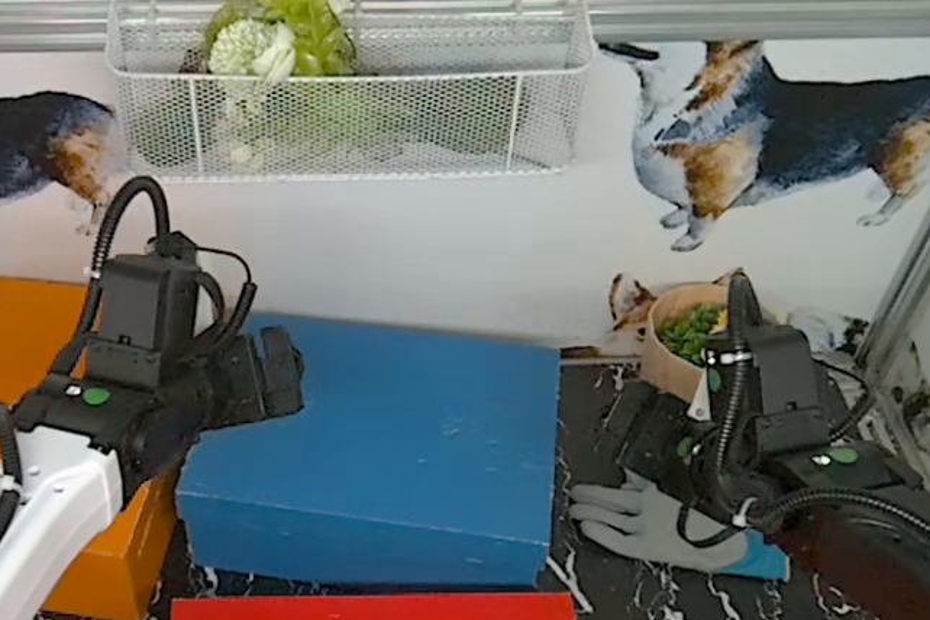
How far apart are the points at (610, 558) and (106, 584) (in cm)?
49.2
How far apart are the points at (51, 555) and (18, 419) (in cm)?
9.4
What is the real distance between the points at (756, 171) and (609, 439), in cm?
44.9
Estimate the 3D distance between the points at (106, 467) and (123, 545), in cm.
34.2
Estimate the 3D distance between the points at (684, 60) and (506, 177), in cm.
23.6
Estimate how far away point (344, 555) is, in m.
1.00
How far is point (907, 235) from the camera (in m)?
1.15
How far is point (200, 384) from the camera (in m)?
0.76
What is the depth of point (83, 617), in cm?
103.1
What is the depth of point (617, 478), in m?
1.12
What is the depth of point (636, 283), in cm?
120.8
